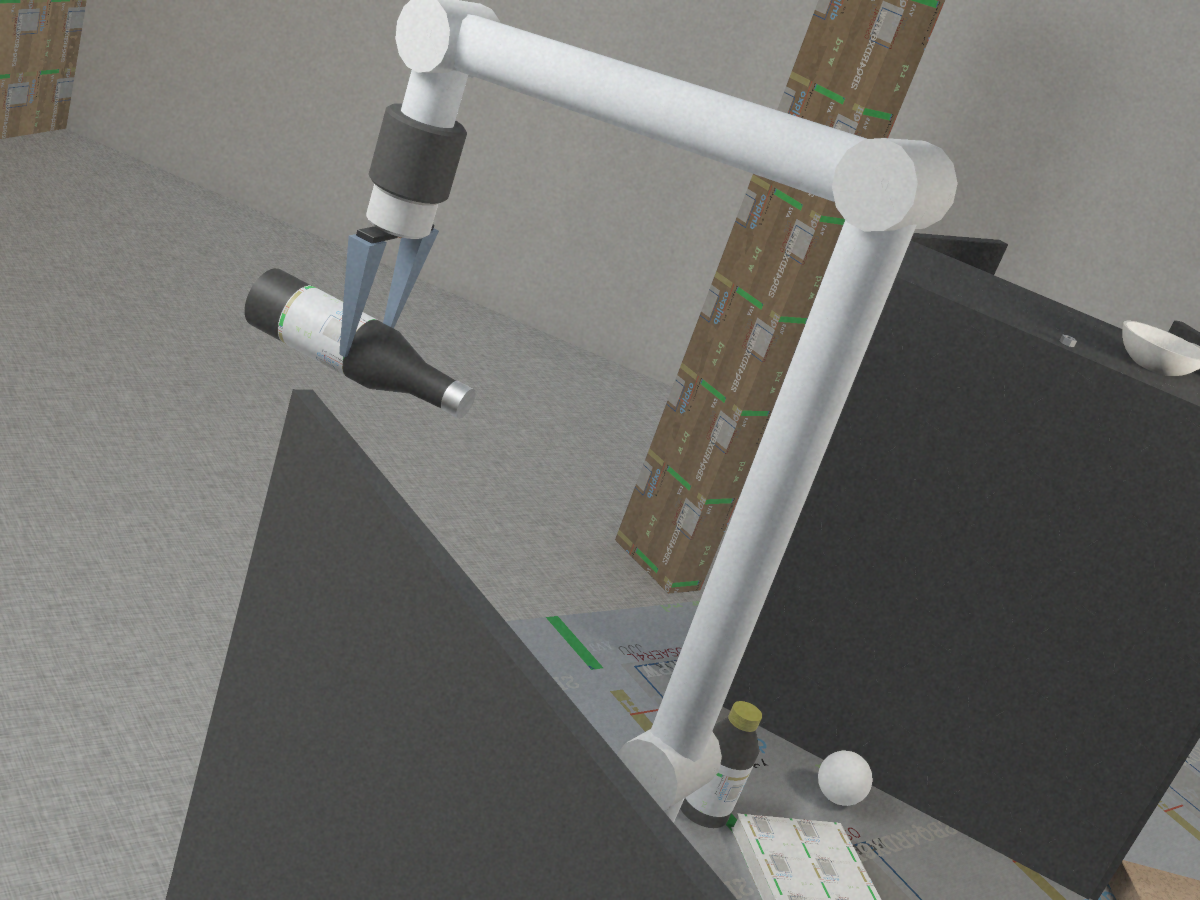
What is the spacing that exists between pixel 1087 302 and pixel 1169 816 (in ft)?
8.82

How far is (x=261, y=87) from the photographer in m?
4.61

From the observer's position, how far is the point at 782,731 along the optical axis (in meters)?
1.52

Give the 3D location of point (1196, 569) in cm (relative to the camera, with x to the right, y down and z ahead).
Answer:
(57.1, 11.4, 129.7)

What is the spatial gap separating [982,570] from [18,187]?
12.246 ft

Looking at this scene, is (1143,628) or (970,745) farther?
(970,745)

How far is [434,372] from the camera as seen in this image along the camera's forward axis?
4.006ft

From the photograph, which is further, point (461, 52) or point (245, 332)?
point (245, 332)

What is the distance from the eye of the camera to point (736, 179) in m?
4.24

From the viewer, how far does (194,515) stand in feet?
9.53

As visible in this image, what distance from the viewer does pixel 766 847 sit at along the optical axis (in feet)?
4.29

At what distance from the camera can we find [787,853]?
51.57 inches

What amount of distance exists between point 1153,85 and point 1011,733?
296.6cm

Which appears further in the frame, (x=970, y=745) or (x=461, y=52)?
(x=970, y=745)

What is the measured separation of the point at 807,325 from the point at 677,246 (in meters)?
3.46

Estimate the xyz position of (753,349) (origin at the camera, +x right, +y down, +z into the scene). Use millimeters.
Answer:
(343, -225, 3025)

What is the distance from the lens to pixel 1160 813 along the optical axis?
1.64m
